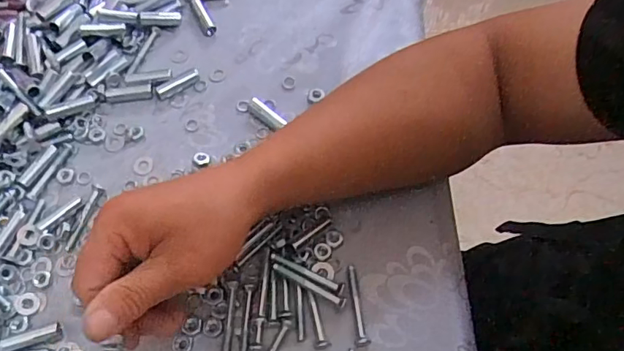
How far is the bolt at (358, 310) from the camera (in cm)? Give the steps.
Edge pixels: (351, 265), (364, 345)
Physical size ≈ 5.7 cm
Apparent size = √((364 - 351)² + (345 - 265)²) = 81 px
Focal length ≈ 520 px
Distance = focal length · physical size / apparent size = 520 · 5.7 / 81 = 36.6 cm
